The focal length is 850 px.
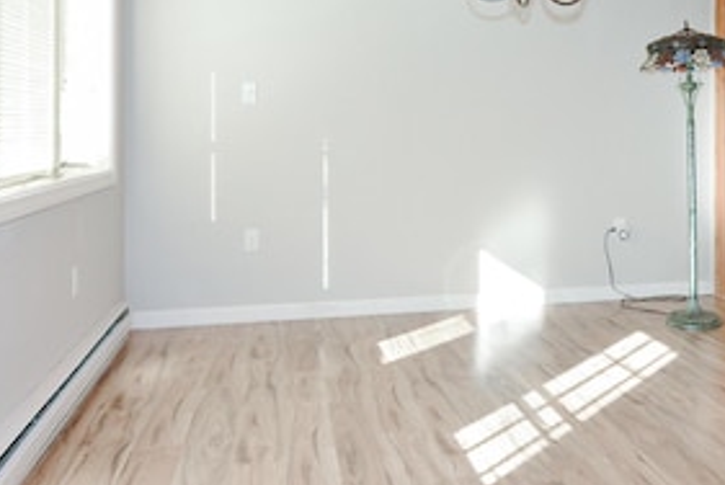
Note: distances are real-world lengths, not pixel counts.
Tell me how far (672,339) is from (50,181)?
9.46ft

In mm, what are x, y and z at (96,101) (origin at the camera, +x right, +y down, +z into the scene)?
(-1246, -695, 4348)

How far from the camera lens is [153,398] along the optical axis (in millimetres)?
3676

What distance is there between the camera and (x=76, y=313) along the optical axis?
3834mm

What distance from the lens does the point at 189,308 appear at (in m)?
4.91

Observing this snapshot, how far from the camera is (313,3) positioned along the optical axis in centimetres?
474

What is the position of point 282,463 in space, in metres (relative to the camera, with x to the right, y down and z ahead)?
(-0.23, 0.69, 2.93)

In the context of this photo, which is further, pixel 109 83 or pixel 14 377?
pixel 109 83

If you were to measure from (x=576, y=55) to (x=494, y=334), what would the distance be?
177 centimetres

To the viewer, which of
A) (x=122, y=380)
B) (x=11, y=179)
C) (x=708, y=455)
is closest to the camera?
(x=708, y=455)

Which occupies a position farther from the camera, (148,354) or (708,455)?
(148,354)

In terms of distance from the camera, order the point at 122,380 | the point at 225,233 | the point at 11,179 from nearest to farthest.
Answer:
the point at 11,179 → the point at 122,380 → the point at 225,233

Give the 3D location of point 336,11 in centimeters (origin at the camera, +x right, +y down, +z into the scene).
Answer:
(-14, -130, 476)

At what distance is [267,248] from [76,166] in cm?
114

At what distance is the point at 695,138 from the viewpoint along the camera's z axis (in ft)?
15.8

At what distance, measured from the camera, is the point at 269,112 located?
15.8 ft

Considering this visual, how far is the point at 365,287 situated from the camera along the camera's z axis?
4.97m

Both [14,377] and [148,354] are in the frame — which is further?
[148,354]

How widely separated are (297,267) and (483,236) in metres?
1.06

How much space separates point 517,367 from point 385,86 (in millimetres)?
1840

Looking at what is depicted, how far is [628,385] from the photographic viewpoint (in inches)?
137

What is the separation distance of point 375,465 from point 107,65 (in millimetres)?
2507

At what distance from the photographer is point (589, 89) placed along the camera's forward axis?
4.97 meters
